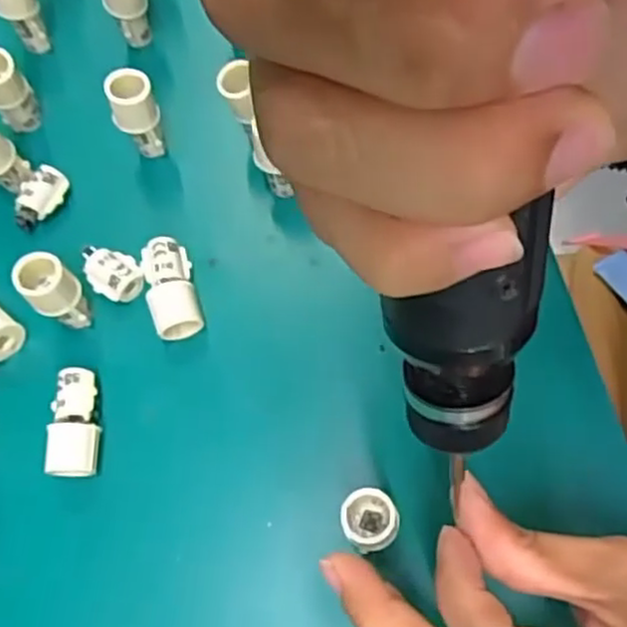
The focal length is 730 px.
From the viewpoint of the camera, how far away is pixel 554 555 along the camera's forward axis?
202mm

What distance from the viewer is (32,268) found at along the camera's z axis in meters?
0.299

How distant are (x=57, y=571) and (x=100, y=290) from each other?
11.7 centimetres

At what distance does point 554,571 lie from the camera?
19.8 centimetres

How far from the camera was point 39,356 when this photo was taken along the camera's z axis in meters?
0.327

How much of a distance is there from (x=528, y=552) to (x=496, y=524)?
0.012m

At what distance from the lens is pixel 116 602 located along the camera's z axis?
0.961 ft

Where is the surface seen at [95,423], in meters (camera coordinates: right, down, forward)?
(-0.087, 0.045, 0.302)

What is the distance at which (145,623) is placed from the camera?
0.288 metres

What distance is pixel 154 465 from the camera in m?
0.313

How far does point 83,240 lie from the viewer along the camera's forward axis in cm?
38.3

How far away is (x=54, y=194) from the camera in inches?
13.64

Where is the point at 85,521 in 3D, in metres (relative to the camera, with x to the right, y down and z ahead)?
(-0.093, 0.087, 0.307)

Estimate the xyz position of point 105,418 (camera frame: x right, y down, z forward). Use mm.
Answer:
(-87, 46, 320)

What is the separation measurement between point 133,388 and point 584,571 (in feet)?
0.662
